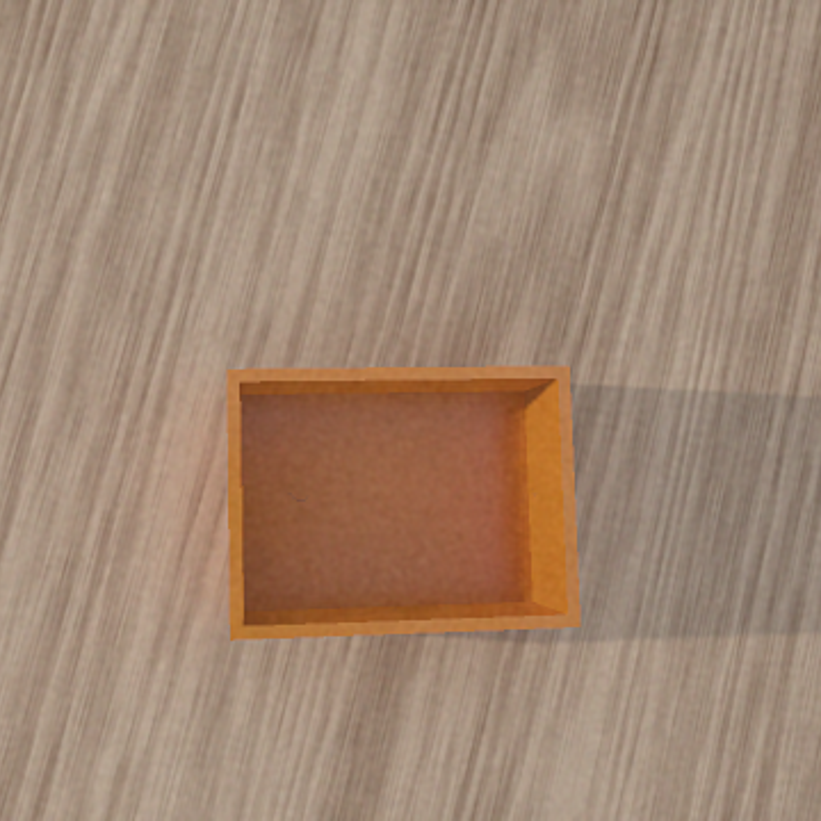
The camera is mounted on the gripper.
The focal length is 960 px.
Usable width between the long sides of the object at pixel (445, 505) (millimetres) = 45
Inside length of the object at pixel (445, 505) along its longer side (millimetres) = 61
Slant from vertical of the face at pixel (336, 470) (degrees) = 90
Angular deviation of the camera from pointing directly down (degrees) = 11
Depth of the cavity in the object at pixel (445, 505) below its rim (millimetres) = 23
